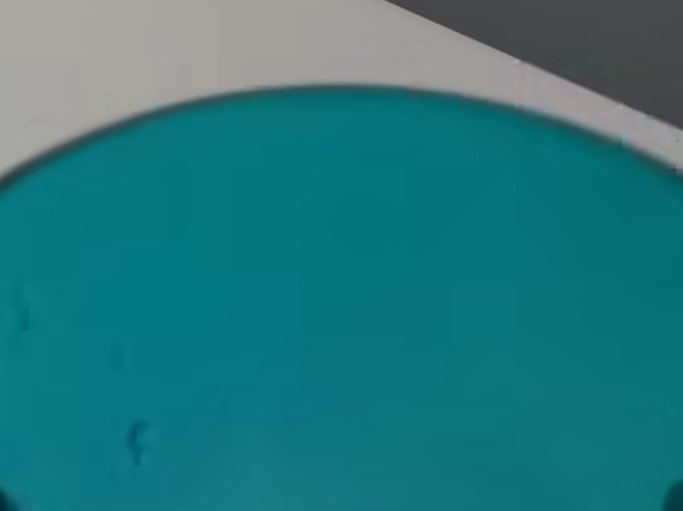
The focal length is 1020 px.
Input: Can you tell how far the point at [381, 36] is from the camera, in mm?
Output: About 293 millimetres
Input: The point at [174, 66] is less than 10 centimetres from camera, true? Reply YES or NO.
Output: NO
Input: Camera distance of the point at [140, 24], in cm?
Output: About 30 centimetres
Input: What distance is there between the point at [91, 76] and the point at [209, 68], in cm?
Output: About 3 centimetres
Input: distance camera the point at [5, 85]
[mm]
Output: About 276 millimetres
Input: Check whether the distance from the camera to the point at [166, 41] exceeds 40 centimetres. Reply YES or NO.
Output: NO
